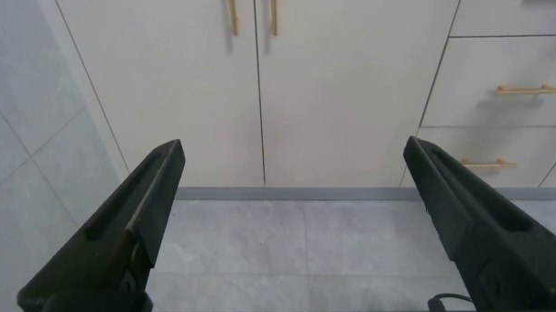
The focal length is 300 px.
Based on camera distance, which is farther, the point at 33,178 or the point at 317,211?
the point at 317,211

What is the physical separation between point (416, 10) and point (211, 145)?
1.958 ft

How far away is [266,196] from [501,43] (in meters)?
0.772

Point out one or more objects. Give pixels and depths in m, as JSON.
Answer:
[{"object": "cupboard doors", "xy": [253, 77], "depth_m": 0.721}]

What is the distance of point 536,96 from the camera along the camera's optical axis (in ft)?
2.533

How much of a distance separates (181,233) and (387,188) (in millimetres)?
688

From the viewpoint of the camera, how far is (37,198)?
23.25 inches

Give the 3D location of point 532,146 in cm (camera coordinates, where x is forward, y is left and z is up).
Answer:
(87.5, -74.7, 2.7)

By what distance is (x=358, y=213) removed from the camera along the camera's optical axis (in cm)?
100.6

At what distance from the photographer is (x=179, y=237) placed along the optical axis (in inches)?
36.94

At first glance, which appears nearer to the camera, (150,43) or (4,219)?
(4,219)

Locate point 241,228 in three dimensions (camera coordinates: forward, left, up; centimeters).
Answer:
(96.6, 11.9, -23.6)

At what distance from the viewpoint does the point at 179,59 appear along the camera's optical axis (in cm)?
69.2

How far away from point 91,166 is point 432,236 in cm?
101.4

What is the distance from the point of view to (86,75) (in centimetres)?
71.0

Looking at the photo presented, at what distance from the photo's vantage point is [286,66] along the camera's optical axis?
0.705 metres

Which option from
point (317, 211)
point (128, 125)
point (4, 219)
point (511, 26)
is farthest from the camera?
point (317, 211)

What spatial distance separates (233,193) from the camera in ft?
3.416
